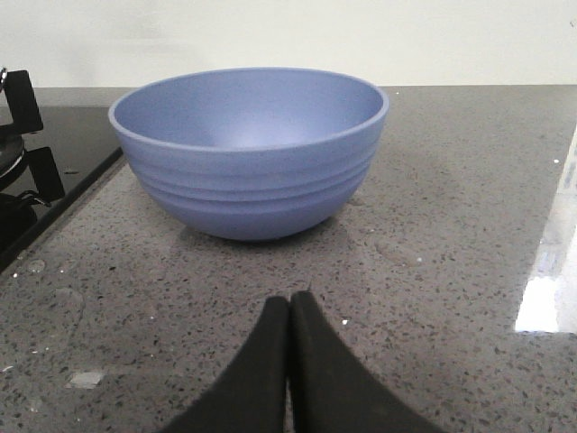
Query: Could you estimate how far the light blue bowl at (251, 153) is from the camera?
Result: 18 cm
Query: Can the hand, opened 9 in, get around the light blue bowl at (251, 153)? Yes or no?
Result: yes
